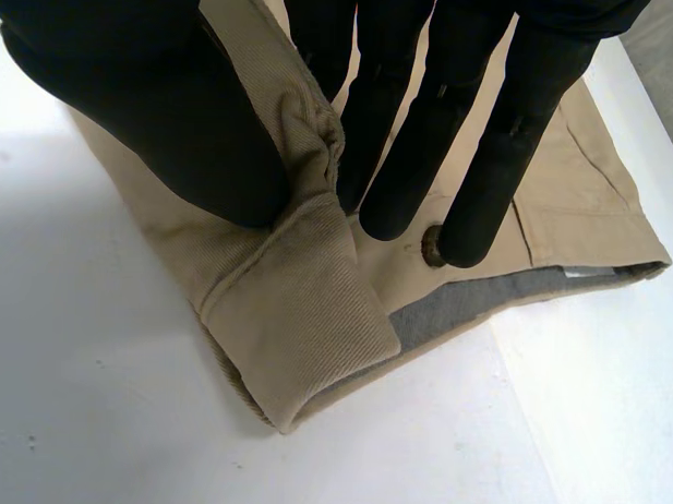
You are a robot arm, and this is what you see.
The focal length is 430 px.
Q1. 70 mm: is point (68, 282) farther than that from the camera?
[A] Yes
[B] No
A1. [A] Yes

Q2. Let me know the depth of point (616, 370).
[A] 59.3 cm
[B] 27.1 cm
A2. [B] 27.1 cm

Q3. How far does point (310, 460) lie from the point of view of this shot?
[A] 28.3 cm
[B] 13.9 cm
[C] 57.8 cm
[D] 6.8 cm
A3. [B] 13.9 cm

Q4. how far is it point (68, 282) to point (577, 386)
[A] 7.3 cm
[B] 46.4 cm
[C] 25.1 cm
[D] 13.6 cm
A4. [C] 25.1 cm

